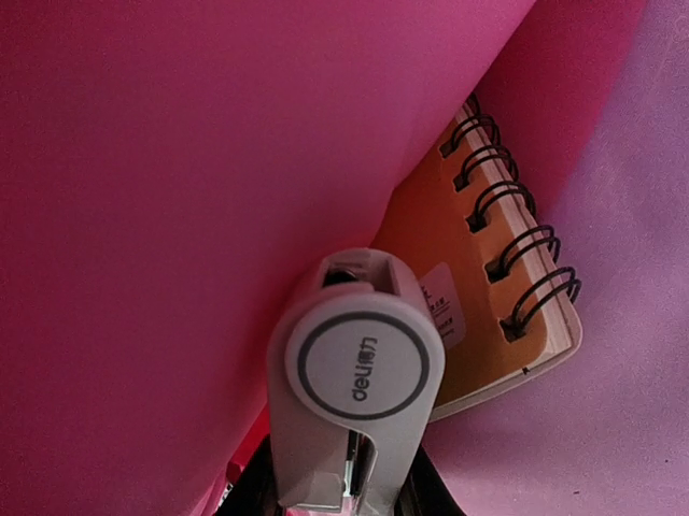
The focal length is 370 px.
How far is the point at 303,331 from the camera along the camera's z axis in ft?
0.191

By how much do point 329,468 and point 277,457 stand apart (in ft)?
0.037

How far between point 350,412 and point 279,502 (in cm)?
3.4

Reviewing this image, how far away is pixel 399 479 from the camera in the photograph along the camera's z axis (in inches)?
2.63

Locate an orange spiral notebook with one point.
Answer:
(484, 289)

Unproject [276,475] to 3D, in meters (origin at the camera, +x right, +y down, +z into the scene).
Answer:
(-0.013, 0.048, 0.071)

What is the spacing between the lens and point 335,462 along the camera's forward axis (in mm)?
69

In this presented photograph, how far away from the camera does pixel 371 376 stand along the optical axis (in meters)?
0.060

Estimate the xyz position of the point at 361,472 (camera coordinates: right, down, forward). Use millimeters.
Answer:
(5, 47, 73)

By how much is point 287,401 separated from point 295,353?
0.52 inches

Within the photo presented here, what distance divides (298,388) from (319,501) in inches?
1.35

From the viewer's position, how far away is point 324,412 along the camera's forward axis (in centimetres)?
6.3

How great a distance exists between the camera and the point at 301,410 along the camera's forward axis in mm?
66

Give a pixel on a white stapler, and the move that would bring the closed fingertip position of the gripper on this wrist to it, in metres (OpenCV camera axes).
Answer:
(355, 375), offset (0.004, -0.032, -0.033)

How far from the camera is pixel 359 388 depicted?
0.201 ft

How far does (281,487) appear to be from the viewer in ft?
0.231
